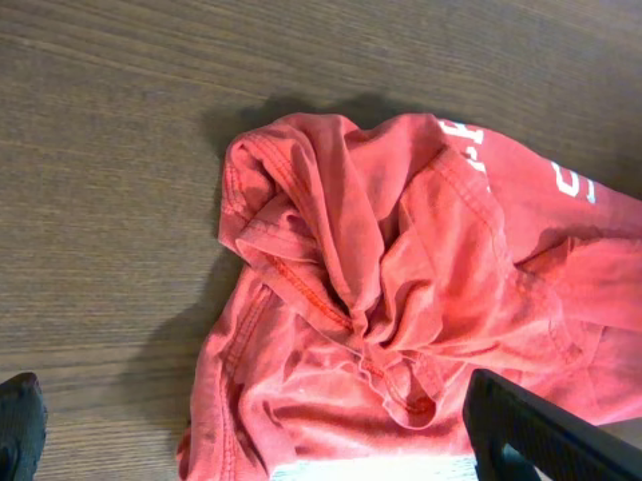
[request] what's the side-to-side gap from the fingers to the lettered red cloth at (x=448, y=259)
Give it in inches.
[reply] 4.2 inches to the right
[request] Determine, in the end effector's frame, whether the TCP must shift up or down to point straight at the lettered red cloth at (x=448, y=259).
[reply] Down
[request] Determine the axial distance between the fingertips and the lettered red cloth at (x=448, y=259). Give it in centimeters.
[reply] Approximately 14.3 centimeters
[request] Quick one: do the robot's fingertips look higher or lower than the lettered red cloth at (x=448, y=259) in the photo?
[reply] Lower
